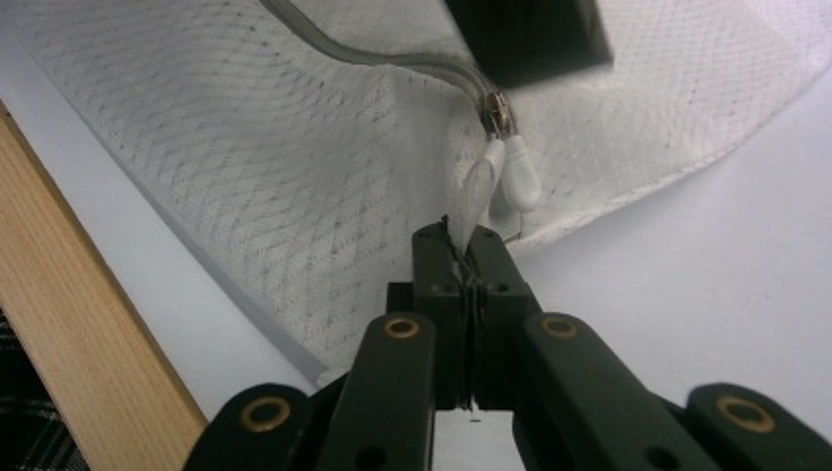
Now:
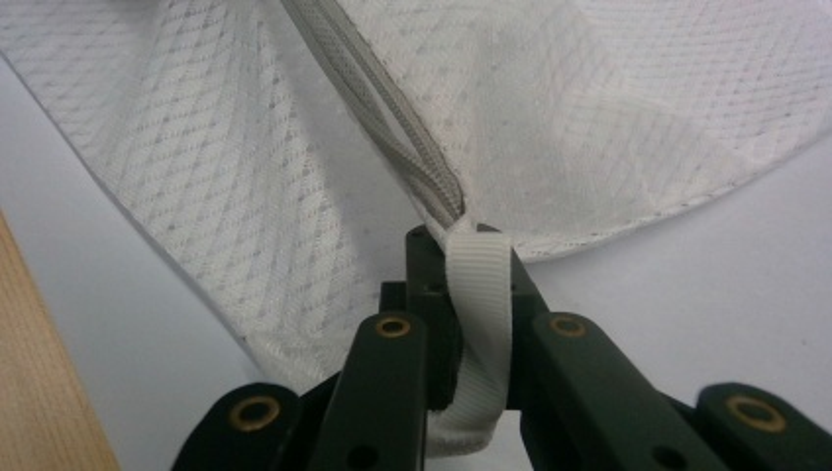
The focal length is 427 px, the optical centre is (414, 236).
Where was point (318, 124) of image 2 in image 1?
[353, 123]
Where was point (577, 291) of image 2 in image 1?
[583, 263]
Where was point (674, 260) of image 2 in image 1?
[658, 234]
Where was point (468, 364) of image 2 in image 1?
moved
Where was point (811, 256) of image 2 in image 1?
[763, 227]
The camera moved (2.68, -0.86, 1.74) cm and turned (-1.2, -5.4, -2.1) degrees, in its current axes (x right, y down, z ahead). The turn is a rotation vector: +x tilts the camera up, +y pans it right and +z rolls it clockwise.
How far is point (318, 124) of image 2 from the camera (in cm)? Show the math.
Same point in image 1: (353, 123)
Lens distortion: small
With the camera's turn undone = (353, 123) rotated by (1.2, 5.4, 2.1) degrees = (398, 113)
Parallax in x = 398 - 318 = 80 px
Pixels from centre = 398 - 414 = -16 px
Depth = (focal length * move right - pixels from centre * move ahead) / parallax = (427 * 2.68 - (-16) * 1.74) / 80 = (1144.36 - (-27.84)) / 80 = 1172.2 / 80 = 14.7 cm
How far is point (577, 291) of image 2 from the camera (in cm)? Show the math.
Same point in image 1: (583, 263)
Lens distortion: small
With the camera's turn undone = (583, 263) rotated by (1.2, 5.4, 2.1) degrees = (630, 262)
Parallax in x = 630 - 577 = 53 px
Pixels from centre = 630 - 414 = 216 px
Depth = (focal length * move right - pixels from centre * move ahead) / parallax = (427 * 2.68 - 216 * 1.74) / 53 = (1144.36 - 375.84) / 53 = 768.52 / 53 = 14.5 cm
